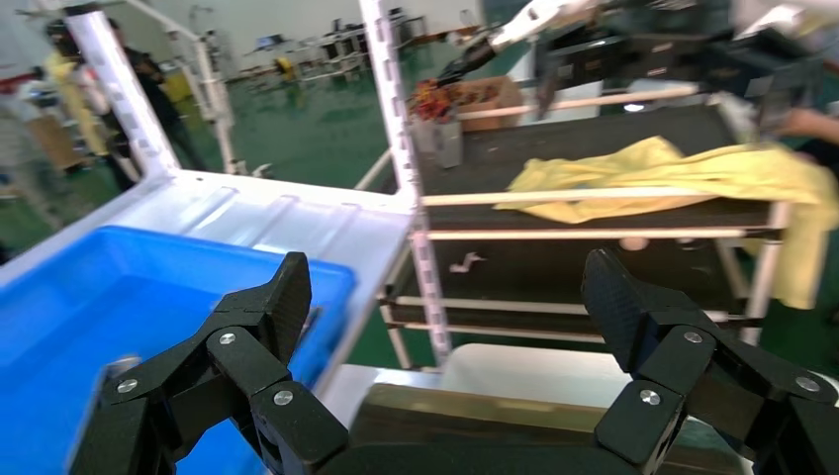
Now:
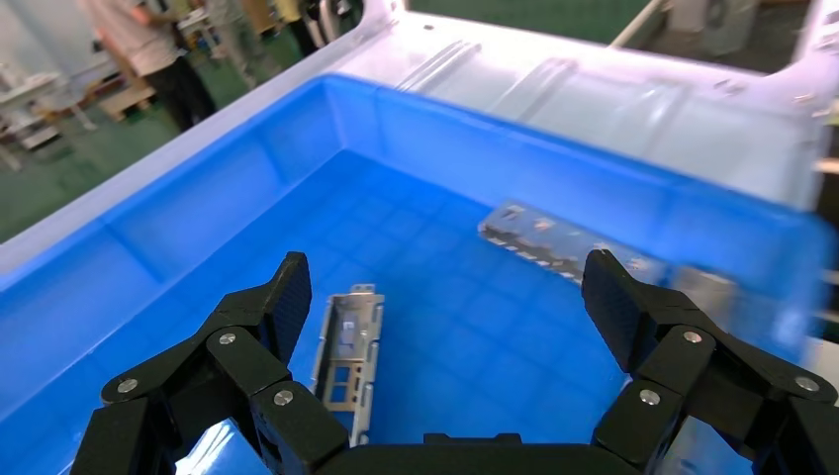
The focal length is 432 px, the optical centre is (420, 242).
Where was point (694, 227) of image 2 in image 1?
[316, 285]
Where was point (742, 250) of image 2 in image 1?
[336, 292]
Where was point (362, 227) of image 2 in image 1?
[136, 324]
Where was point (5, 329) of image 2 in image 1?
out of view
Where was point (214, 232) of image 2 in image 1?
[10, 349]
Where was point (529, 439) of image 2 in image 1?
hidden
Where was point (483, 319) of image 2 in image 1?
hidden
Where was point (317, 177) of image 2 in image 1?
[102, 298]
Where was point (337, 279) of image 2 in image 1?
[115, 360]
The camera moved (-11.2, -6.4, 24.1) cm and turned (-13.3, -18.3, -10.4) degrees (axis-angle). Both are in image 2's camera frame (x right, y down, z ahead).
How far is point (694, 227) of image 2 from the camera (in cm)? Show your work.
Same point in image 1: (316, 285)
Lens distortion: small
Without the rotation = (316, 285) rotated by (13.3, 18.3, 10.4) degrees = (459, 177)
Disparity in x = 459 - 694 = -235 px
Pixels from centre = 459 - 420 = 39 px
Depth = (focal length × move right - pixels from centre × move ahead) / disparity = (432 × (-11.2) - 39 × 24.1) / (-235) = (-4838.4 - 939.9) / (-235) = -5778.3 / (-235) = 24.6 cm
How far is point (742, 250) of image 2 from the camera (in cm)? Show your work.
Same point in image 1: (336, 292)
Lens distortion: small
Without the rotation = (336, 292) rotated by (13.3, 18.3, 10.4) degrees = (477, 188)
Disparity in x = 477 - 742 = -265 px
Pixels from centre = 477 - 420 = 57 px
Depth = (focal length × move right - pixels from centre × move ahead) / disparity = (432 × (-11.2) - 57 × 24.1) / (-265) = (-4838.4 - 1373.7) / (-265) = -6212.1 / (-265) = 23.4 cm
